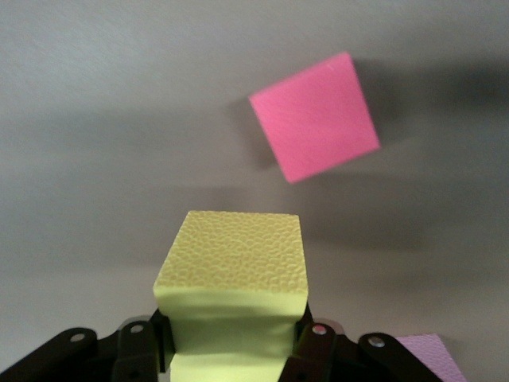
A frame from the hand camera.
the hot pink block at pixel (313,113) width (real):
0.059 metres
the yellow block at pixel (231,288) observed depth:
0.113 metres
